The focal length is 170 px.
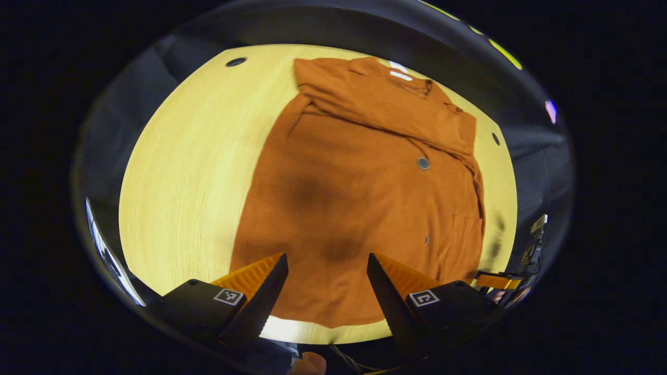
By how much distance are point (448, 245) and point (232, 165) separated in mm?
361

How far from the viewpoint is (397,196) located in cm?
22.0

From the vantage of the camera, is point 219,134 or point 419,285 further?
point 219,134

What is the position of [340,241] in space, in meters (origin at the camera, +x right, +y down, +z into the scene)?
(0.011, 0.071, 0.199)

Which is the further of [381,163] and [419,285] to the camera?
[381,163]

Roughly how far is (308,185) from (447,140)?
11.00 inches

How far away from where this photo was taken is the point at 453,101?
1.055 ft

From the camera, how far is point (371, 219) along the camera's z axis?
0.21 m

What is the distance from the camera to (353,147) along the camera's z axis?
0.23 metres

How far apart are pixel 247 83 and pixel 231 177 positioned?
21.6cm

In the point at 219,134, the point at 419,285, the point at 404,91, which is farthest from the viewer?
the point at 404,91

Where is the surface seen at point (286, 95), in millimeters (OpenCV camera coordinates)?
(-75, -184, 231)

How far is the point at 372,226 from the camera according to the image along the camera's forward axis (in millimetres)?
208

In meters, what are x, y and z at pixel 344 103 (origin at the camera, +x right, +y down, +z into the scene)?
(0.022, -0.164, 0.238)

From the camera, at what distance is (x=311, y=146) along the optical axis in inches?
8.56

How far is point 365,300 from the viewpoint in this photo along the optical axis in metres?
0.18

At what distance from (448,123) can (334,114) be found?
0.26 m

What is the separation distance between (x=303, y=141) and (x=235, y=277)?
197 mm

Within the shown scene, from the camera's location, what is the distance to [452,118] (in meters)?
0.27

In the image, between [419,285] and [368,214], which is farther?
[368,214]

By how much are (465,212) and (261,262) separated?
324mm

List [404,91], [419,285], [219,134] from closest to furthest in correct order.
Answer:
[419,285]
[219,134]
[404,91]

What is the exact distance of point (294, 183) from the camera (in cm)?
20.5
